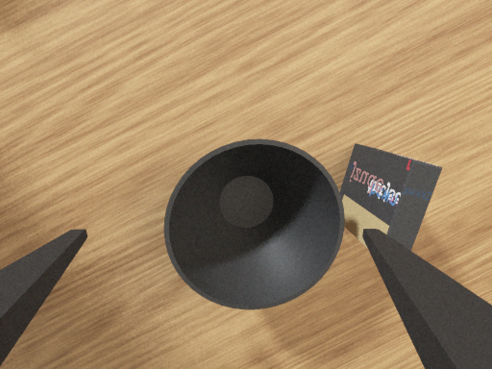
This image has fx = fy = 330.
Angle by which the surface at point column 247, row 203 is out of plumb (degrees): 90
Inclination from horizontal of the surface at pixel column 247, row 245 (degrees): 57
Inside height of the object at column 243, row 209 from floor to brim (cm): 4.3
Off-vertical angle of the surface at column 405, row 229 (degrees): 90
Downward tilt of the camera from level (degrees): 74
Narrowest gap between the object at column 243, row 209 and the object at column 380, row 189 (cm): 1.3
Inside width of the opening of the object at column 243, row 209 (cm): 8.0
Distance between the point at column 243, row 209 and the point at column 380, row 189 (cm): 7.6
